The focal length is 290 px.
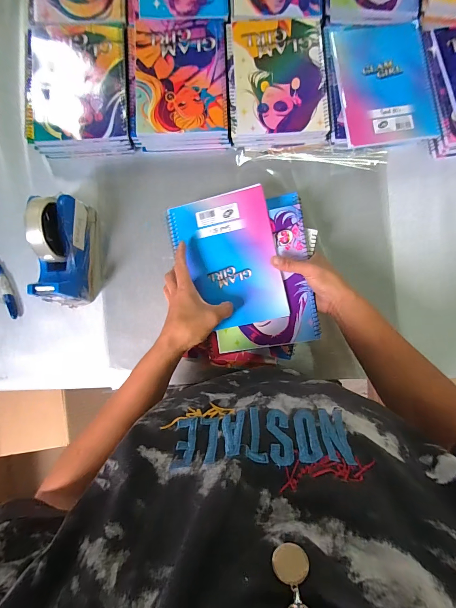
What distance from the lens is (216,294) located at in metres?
0.43

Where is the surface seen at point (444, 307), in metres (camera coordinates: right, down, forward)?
(0.352, 0.005, 0.474)

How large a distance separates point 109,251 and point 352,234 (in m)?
0.41

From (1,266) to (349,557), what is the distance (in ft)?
1.93

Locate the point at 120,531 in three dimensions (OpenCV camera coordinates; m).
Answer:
(-0.062, 0.131, 0.168)

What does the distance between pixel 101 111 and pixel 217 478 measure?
0.54 meters

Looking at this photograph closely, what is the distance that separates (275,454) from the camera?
0.21 metres

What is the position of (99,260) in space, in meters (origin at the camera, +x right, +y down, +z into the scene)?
(-0.216, -0.072, 0.490)

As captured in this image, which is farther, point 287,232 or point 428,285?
point 428,285

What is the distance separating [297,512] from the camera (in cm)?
17.5

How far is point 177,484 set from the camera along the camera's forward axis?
7.46 inches

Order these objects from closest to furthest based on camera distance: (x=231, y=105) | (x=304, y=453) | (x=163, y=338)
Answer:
(x=304, y=453), (x=163, y=338), (x=231, y=105)

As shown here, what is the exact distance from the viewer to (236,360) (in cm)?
45.0

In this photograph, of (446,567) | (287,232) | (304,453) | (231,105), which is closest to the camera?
(446,567)

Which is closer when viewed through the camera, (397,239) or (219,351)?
(219,351)

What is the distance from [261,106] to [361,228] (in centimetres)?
26.0

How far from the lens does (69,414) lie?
594mm

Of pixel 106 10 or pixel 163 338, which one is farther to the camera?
pixel 106 10

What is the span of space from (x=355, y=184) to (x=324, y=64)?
195 millimetres

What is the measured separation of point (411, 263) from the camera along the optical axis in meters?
0.49

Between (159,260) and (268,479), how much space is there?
1.297ft

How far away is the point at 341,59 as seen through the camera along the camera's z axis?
18.93 inches

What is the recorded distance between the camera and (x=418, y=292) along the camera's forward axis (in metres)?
0.48
